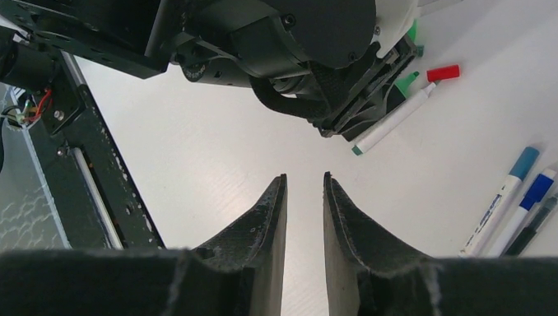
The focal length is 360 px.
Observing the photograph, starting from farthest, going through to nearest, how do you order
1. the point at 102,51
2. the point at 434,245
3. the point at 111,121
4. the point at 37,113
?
the point at 37,113 → the point at 111,121 → the point at 434,245 → the point at 102,51

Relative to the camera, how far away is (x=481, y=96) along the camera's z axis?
12.76 inches

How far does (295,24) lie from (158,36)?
78mm

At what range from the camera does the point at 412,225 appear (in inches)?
13.06

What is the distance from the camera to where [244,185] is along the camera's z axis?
41.2 centimetres

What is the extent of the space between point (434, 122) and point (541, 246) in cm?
14.2

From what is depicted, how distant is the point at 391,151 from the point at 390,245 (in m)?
0.287

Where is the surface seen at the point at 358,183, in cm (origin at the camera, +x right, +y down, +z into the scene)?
(8.2, 2.6, 35.9)

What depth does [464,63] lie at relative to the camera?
0.335 meters

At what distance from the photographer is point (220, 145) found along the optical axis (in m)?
0.435

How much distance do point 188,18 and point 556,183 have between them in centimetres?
32.2

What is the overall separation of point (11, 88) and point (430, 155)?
0.660m

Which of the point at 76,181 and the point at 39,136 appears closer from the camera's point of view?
the point at 76,181

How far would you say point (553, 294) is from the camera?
0.102ft

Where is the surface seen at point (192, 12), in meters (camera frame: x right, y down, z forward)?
(-0.037, -0.063, 0.155)

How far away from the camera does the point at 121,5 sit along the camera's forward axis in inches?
6.27

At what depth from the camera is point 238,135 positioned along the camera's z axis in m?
0.426

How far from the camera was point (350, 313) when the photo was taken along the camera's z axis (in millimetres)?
61

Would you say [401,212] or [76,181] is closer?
[401,212]

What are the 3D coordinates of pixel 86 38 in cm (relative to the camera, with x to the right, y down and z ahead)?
(-8.5, -5.3, 16.2)

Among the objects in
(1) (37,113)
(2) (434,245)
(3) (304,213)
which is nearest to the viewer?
(2) (434,245)

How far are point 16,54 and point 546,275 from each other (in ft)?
2.078

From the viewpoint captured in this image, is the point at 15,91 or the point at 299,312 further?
the point at 15,91
